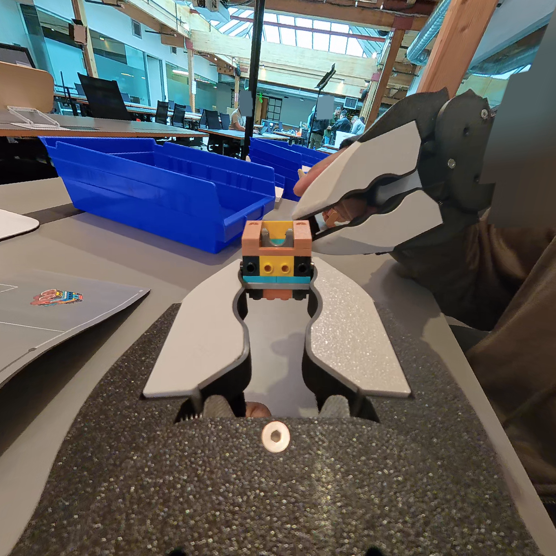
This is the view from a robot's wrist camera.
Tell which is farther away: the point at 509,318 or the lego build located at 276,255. I'd go with the point at 509,318.
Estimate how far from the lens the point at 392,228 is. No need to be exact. Somewhere near 14cm.
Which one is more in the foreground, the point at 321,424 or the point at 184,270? The point at 321,424 is nearer the lens.
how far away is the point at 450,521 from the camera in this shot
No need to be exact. I'd say 4cm.
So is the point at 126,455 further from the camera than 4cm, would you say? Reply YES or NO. YES
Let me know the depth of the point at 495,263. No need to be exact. Maybe 29cm.
